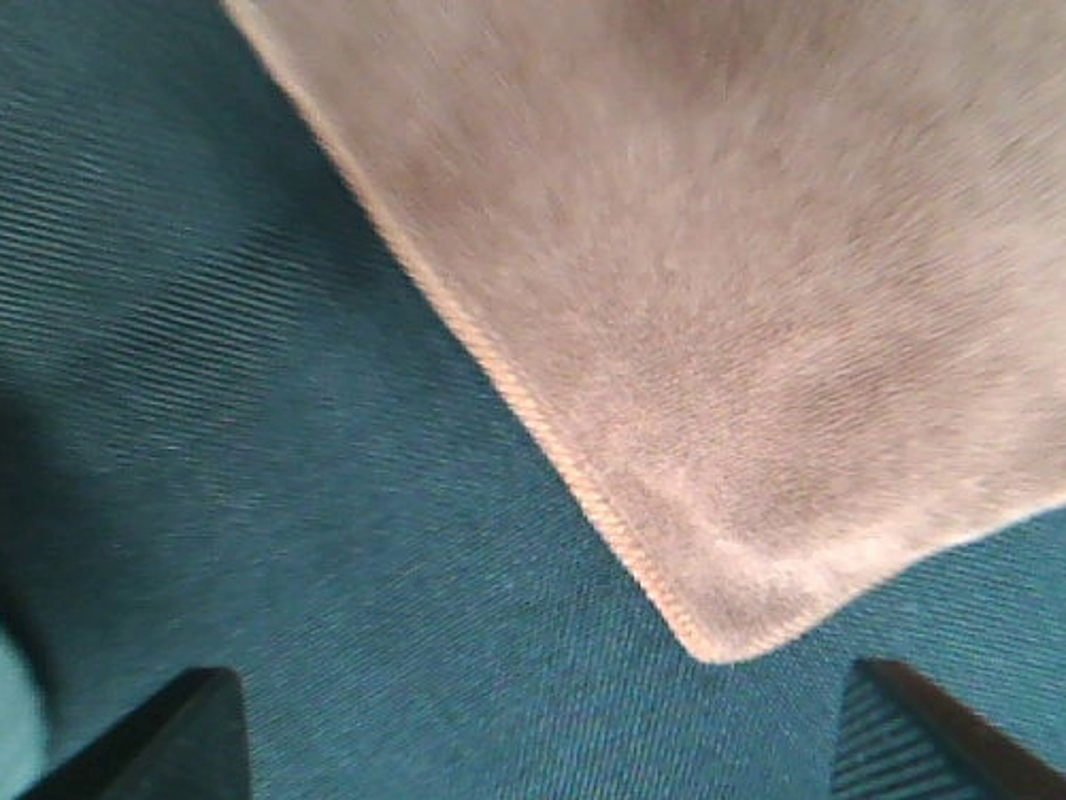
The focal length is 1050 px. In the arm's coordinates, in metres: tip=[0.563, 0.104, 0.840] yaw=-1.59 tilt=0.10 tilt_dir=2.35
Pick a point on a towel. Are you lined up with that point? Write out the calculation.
Towel: pixel (796, 320)
Where the gripper would land: (567, 404)
Offset right in the picture ≈ 0.044 m
Offset up in the picture ≈ 0.019 m
Picture right, in the arm's axes = (cos(yaw), sin(yaw)) = (cos(-1.59), sin(-1.59)) = (-0.019, -1.000)
Picture up, in the arm's axes = (-sin(yaw), cos(yaw)) = (1.000, -0.019)
Move = offset right · picture right + offset up · picture up = 0.044 · (-0.019, -1.000) + 0.019 · (1.000, -0.019) = (0.018, -0.044) m
Goal = tip + move = (0.563, 0.104) + (0.018, -0.044) = (0.581, 0.060) m
Distance to move = √(0.018² + (-0.044)²) = 0.048 m
Lined up (within 0.02 m)? 0.048 ≥ 0.02, so no
